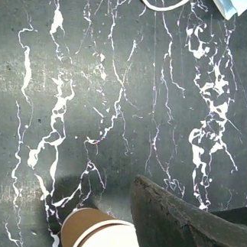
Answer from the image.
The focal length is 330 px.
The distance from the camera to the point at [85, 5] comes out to forty centimetres.
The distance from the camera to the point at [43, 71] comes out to thirty-eight centimetres.
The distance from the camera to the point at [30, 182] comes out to thirty-eight centimetres.
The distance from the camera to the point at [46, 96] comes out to thirty-eight centimetres.
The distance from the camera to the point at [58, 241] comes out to thirty-nine centimetres.
